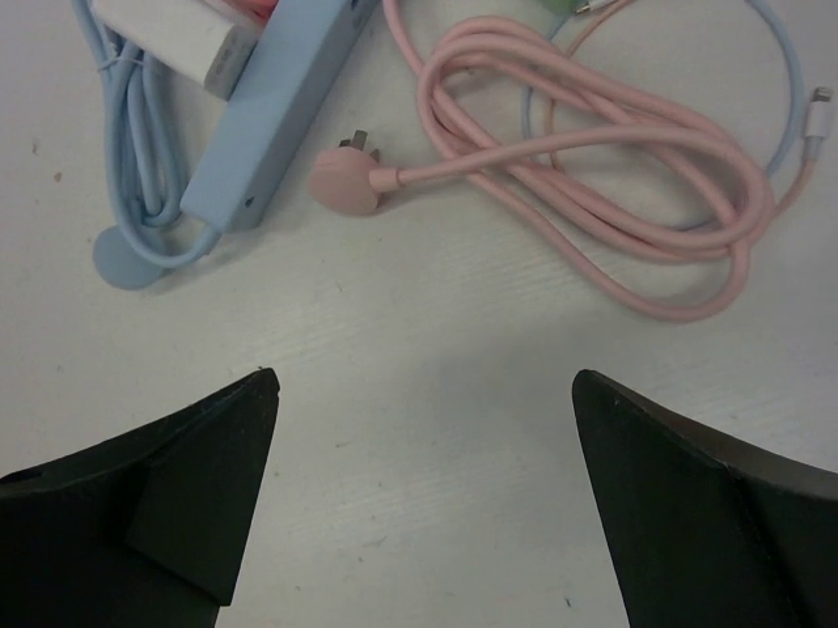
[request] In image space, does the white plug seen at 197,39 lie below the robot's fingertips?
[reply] no
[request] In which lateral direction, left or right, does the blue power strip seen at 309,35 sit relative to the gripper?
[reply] left
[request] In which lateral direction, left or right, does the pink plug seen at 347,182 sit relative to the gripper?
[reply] left
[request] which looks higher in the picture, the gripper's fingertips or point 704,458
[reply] the gripper's fingertips
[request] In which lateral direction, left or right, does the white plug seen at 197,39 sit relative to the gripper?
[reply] left
